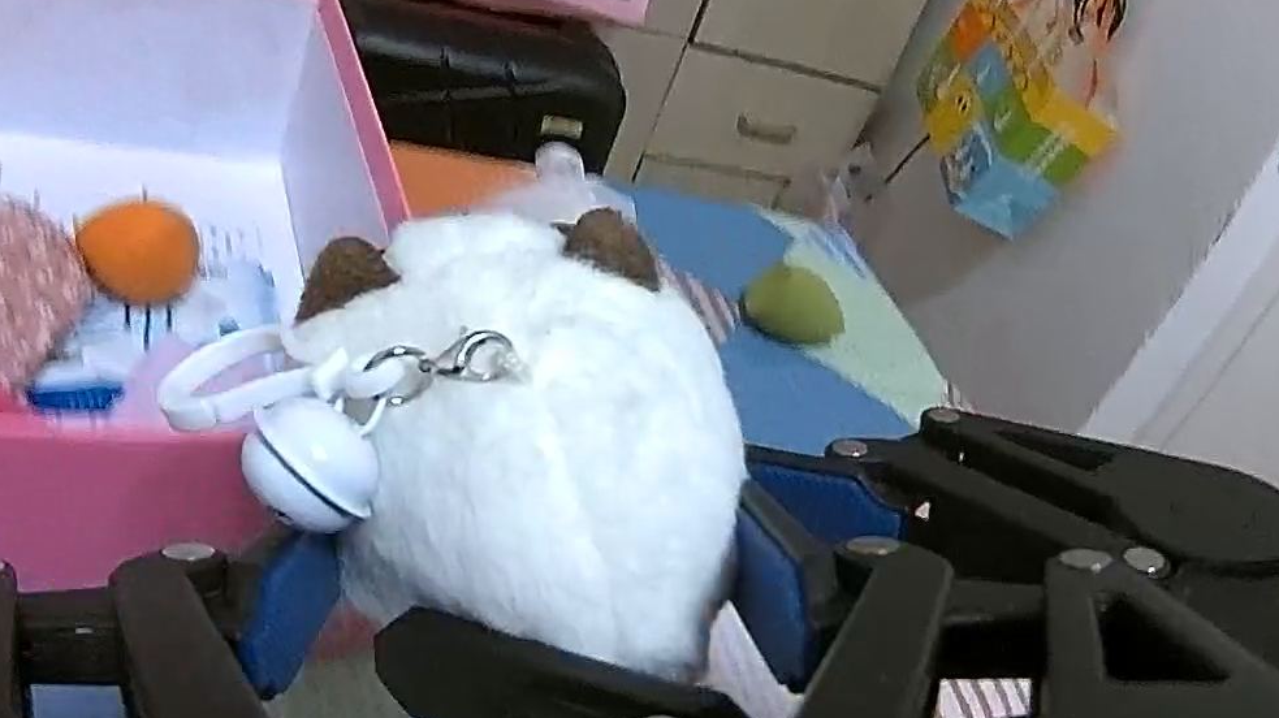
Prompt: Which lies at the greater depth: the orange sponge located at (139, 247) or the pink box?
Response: pink box

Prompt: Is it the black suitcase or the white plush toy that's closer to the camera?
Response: white plush toy

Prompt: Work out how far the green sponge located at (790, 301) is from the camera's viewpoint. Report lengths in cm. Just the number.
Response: 49.3

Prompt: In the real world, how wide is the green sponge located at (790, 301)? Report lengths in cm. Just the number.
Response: 5.2

